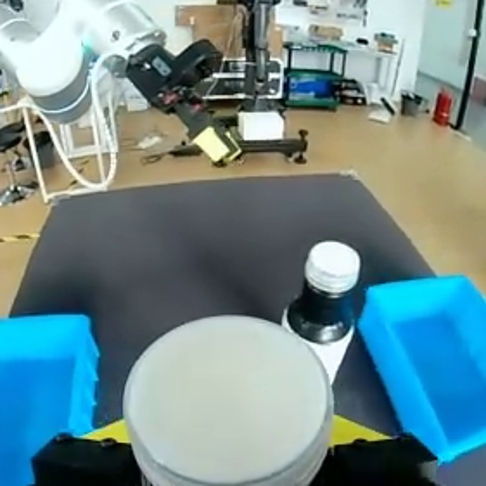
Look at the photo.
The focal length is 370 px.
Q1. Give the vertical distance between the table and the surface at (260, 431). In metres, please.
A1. 0.302

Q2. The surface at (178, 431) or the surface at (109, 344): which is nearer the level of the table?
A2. surface at (109, 344)

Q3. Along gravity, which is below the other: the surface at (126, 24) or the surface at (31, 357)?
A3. surface at (31, 357)

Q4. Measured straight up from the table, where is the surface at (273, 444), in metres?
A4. 0.302

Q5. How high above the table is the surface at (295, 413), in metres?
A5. 0.303

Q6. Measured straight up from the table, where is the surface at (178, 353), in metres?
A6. 0.300

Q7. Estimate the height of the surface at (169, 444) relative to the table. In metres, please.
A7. 0.300

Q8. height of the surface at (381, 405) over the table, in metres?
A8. 0.000

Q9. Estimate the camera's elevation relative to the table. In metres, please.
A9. 0.367

